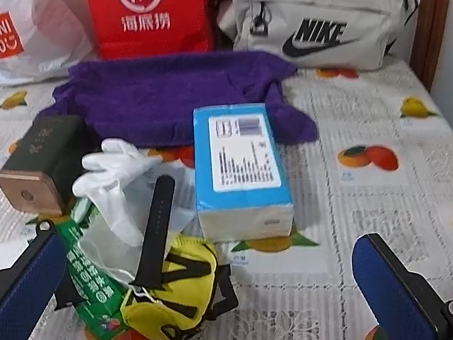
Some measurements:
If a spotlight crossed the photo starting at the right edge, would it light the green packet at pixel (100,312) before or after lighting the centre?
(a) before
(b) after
(b)
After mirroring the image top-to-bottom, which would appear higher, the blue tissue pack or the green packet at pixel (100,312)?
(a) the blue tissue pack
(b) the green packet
(b)
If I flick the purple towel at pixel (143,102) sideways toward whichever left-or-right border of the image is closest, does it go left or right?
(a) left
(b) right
(a)
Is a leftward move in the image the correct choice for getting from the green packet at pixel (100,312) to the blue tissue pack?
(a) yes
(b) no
(b)
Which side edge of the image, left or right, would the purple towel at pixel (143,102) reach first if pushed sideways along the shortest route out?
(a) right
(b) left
(b)
